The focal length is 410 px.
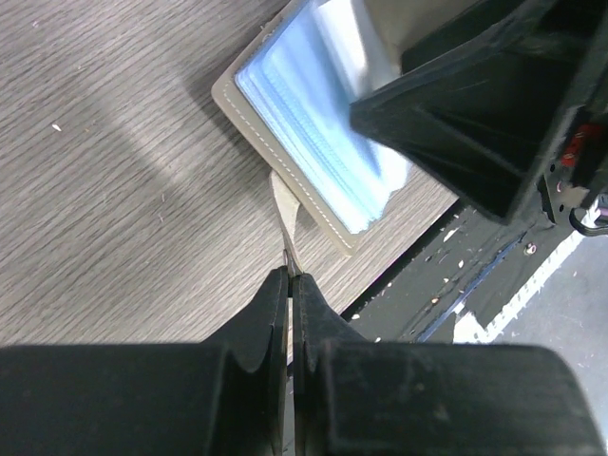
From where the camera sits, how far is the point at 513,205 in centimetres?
14.3

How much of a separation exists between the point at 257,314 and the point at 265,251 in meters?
0.119

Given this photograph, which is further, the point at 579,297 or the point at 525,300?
the point at 579,297

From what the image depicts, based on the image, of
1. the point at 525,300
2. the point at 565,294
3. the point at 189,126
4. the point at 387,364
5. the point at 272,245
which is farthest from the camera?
the point at 565,294

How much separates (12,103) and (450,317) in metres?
0.292

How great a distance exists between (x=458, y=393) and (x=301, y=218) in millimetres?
193

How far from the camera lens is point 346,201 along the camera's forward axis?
0.192 m

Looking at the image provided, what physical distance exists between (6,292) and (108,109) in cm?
8.5

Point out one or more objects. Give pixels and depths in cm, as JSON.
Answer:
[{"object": "thin beige strap", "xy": [284, 204], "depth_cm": 18.8}]

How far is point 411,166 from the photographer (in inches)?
10.07

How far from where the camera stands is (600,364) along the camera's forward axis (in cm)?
46.4

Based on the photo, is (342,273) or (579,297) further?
(579,297)

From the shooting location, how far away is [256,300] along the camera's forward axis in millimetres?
111

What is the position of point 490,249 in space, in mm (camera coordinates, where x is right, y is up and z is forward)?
(142, -16, 313)

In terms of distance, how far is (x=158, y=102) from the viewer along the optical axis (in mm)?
173

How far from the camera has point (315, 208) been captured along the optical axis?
18.7 cm

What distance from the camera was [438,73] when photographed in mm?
139

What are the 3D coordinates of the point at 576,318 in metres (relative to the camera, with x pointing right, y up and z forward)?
(0.269, -0.090, 0.408)
